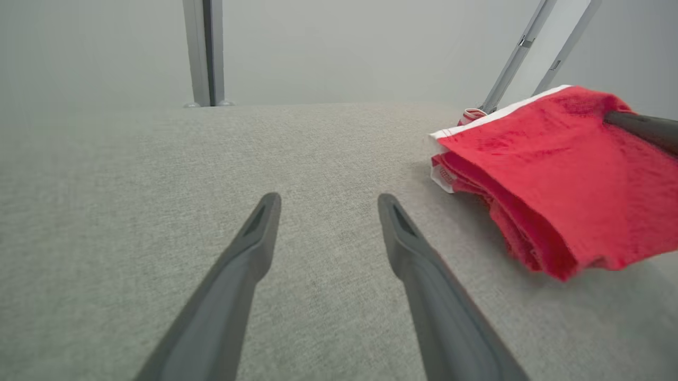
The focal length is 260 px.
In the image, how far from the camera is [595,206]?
0.177m

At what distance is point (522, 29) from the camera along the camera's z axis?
0.922m

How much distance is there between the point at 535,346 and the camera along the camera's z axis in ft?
0.481

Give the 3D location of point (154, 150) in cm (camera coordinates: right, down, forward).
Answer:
(-14.7, -2.5, 20.6)

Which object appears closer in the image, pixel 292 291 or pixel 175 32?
pixel 292 291

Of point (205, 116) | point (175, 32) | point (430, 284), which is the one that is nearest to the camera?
point (430, 284)

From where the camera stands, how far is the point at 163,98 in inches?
20.33

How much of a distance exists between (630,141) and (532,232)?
0.141 metres

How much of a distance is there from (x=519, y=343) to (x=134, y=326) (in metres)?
0.200

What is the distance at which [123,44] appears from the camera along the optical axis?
17.01 inches

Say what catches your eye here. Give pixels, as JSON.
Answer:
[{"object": "white waistband", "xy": [499, 114]}]

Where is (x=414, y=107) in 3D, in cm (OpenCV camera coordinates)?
(12.6, -12.4, 42.9)

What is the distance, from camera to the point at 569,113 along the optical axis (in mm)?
223

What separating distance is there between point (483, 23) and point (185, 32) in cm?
85.6

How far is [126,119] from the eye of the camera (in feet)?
0.795

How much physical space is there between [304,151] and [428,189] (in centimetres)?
12.0

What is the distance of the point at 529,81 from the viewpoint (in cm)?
104.4
